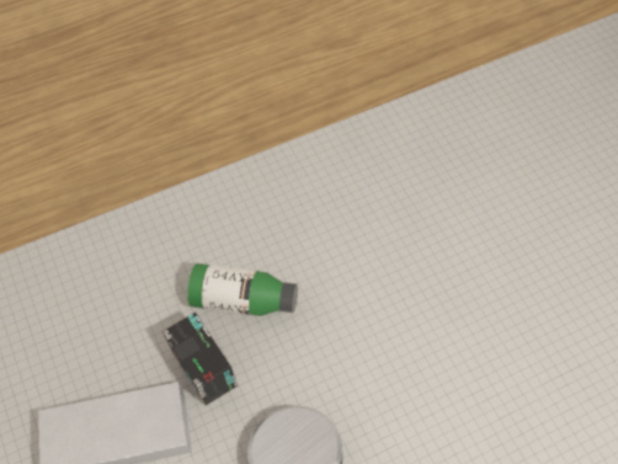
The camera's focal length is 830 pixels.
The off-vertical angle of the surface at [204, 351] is 90°.
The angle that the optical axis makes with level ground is 58°.
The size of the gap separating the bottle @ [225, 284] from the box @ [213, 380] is 19mm.
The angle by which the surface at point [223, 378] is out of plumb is 1°.
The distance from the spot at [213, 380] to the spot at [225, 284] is 100mm.
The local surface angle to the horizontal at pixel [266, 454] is 0°.
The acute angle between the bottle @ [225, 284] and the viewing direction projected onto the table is 75°.
